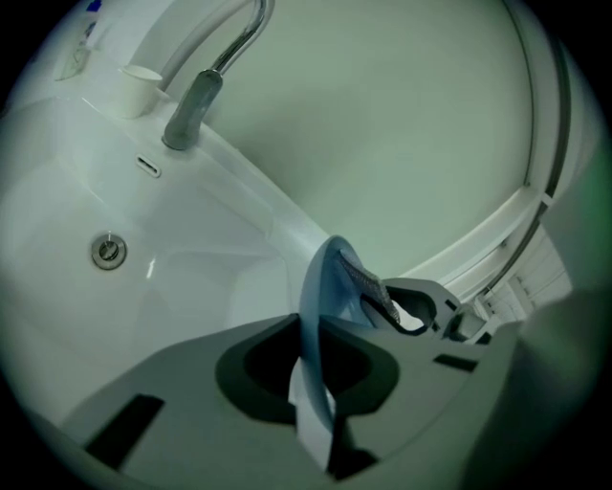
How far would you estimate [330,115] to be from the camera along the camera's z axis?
30.8 centimetres

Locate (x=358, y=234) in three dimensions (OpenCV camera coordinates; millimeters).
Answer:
(245, -49, 634)

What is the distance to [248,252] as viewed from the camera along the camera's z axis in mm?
280

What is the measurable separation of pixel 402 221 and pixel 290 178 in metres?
0.54

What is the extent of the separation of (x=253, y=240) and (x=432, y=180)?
27.78 inches

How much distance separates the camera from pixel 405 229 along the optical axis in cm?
63.4

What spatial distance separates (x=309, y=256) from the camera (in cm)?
41.5

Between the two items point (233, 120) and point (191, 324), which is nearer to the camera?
point (191, 324)

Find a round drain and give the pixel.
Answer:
[108, 252]

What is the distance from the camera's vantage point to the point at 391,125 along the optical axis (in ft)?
1.06

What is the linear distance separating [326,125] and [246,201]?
306mm

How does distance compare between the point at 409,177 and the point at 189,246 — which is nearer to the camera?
the point at 189,246

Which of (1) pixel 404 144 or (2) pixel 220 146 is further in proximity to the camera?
(1) pixel 404 144

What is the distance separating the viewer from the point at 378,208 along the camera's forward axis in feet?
1.76

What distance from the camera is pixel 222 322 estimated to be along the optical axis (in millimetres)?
239

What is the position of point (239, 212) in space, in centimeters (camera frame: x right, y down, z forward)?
(-12.1, -6.1, 25.1)

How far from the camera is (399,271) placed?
0.93 m

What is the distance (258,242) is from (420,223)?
2.512 ft
